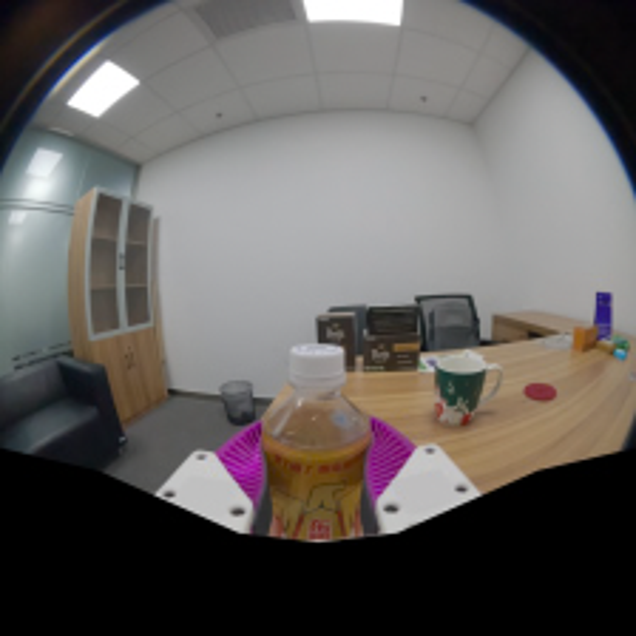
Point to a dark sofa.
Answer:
(63, 407)

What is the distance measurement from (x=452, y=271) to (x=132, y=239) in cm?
260.1

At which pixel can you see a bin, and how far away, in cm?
[237, 401], 164.3 cm

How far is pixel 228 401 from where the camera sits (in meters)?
1.65

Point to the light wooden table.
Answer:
(555, 413)

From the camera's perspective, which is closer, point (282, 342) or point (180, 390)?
point (282, 342)

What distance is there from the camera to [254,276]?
6.038 feet

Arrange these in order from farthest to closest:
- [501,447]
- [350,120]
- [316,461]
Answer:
[350,120]
[501,447]
[316,461]

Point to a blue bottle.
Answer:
(600, 313)

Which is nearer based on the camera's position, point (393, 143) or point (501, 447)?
point (501, 447)

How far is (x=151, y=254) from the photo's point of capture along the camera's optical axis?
1819 millimetres

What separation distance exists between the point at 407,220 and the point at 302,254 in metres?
0.84

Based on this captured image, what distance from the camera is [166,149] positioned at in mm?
1684

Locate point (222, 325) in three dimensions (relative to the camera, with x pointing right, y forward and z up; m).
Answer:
(-0.784, 1.908, -0.069)

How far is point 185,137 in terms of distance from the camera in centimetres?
162.0

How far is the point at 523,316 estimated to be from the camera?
46.81 inches

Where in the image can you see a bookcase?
(114, 271)

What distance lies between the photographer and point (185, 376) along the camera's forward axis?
2002 mm

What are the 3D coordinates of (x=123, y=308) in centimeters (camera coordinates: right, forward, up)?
(-152.4, 147.1, 6.6)

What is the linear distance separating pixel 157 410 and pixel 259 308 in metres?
1.32

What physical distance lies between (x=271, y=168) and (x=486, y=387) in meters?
2.02

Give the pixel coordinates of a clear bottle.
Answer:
(316,450)

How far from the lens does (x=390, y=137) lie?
161.2cm
